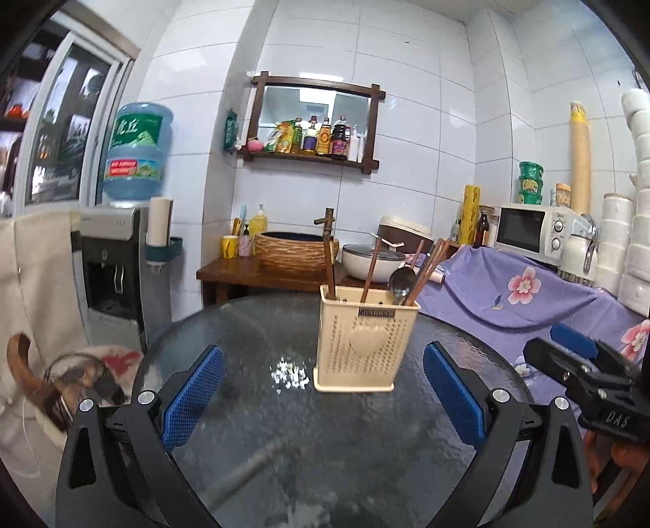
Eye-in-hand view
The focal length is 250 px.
1. Find which of the holder at 364,338 and point 272,465 lies farther from the camera.
holder at 364,338
2. Could you figure out which of point 143,131 and point 279,75 is farther away?
point 279,75
3. Now determine: point 228,282 or point 231,165, which is farther from the camera?
point 231,165
4. Kindly provide the distance between the holder at 364,338 and point 231,165. I need it in cm. Number only.
118.4
5. quick q: point 403,96 under 50 cm from the cam? Yes or no?
no
6. How far is point 416,89 from where the picture was taken? I need it in cm. Number only.
119.7
